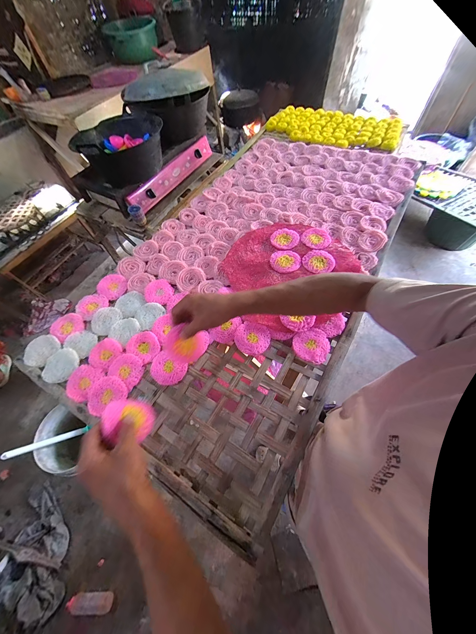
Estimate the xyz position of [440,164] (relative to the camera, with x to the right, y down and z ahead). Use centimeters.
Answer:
(133.4, -100.4, 146.9)

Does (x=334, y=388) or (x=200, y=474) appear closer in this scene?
(x=200, y=474)

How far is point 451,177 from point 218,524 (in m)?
2.142

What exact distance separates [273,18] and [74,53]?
4.711 feet

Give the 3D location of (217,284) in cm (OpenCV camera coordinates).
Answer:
(-5.2, -8.3, 57.7)

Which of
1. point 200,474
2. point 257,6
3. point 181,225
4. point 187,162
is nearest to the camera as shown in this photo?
point 200,474

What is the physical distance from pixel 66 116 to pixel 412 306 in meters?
1.857

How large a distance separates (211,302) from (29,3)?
7.194 ft

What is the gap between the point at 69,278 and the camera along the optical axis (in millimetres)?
1843

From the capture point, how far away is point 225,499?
370 millimetres

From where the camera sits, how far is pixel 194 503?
1.200ft

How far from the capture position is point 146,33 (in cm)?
143.3

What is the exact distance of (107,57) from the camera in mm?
1583

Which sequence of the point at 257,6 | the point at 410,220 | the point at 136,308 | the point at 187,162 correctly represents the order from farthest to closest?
the point at 257,6 > the point at 410,220 > the point at 187,162 > the point at 136,308

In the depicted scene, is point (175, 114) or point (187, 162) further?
point (187, 162)

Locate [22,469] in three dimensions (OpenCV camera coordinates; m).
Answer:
(-1.175, 0.834, 1.215)

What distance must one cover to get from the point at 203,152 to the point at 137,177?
0.460m

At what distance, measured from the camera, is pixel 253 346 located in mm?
486

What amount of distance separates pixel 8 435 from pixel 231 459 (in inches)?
62.37

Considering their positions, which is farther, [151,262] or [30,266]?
[30,266]

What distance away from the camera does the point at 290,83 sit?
1840 millimetres

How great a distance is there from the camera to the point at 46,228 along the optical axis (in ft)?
4.759

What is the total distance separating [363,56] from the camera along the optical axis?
145.6cm
